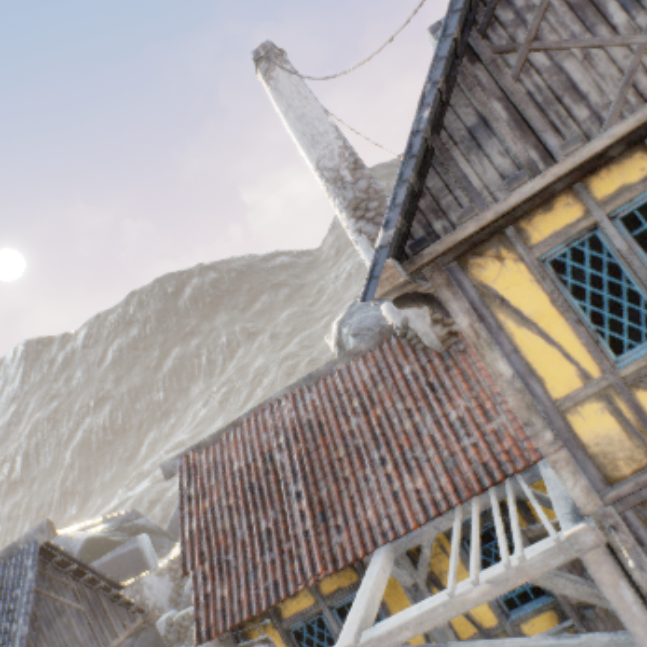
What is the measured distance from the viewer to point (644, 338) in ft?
19.7

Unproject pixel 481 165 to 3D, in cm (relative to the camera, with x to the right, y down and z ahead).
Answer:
(162, -165, 606)

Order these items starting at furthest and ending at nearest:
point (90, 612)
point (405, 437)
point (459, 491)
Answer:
point (90, 612), point (405, 437), point (459, 491)

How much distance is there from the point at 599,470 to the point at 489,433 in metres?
3.31

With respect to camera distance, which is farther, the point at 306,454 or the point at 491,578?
the point at 306,454

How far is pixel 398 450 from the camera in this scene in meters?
10.3

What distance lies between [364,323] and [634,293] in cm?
1355

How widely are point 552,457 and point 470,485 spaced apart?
10.1 feet

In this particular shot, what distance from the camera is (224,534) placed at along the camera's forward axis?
36.9 feet

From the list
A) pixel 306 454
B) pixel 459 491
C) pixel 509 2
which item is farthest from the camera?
pixel 306 454

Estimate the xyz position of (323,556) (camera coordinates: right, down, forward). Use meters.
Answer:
(-0.03, 3.64, 9.83)

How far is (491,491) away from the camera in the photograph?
8849mm

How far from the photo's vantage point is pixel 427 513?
9.33m

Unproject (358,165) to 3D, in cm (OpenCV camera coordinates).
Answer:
(69, -319, 1167)

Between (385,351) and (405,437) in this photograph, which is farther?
(385,351)

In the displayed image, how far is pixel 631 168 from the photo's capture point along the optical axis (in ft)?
19.5

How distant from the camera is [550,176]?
5.86 metres

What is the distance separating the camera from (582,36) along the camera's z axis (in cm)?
577

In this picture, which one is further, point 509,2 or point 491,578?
point 491,578

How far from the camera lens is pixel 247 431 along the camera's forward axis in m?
12.3

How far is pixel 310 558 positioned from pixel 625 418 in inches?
225

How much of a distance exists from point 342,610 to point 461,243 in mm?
6751

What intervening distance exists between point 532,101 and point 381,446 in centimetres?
652
